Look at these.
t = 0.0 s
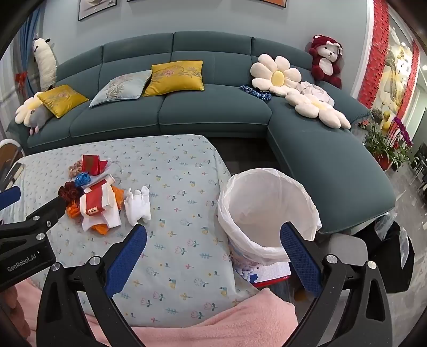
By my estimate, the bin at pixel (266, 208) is 53 cm from the camera.
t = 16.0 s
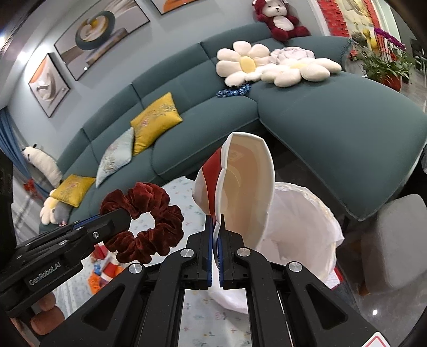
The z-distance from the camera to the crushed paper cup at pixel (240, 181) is 16 cm.
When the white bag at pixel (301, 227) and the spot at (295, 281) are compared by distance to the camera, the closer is the spot at (295, 281).
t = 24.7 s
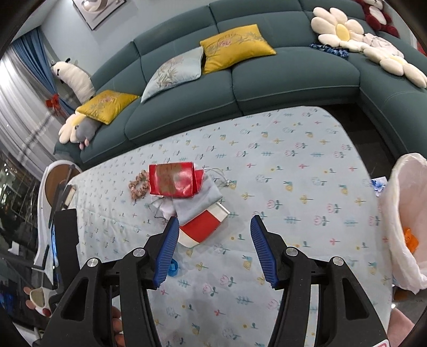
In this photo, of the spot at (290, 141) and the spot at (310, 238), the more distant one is the spot at (290, 141).
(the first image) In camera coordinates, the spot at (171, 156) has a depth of 51 cm.
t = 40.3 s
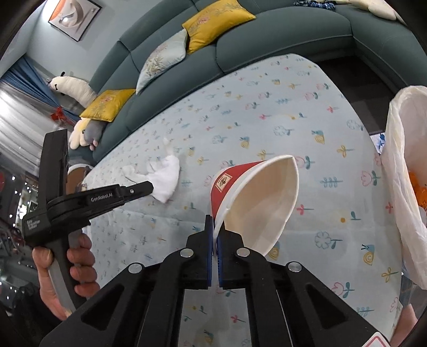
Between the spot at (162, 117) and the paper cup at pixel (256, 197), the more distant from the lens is the spot at (162, 117).
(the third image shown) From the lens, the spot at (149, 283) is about 6 cm away.
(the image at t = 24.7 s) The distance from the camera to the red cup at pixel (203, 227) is 24 cm.
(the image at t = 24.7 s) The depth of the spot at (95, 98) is 102 cm.
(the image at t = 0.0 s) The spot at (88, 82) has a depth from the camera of 104 cm.
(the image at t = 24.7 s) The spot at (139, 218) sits 33 cm from the camera.
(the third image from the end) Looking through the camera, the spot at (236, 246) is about 9 cm away.
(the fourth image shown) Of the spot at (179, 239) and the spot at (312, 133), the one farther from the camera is the spot at (179, 239).
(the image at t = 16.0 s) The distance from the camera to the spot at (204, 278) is 7 cm.
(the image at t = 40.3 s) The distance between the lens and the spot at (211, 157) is 24 cm.
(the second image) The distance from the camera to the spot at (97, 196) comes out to 103 cm.
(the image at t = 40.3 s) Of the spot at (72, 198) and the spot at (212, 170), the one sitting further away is the spot at (212, 170).
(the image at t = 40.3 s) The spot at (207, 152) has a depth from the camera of 25 cm.
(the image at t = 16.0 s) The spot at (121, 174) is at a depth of 100 cm.
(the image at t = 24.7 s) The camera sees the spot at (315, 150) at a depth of 27 cm.
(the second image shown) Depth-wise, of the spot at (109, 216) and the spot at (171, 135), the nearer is the spot at (109, 216).
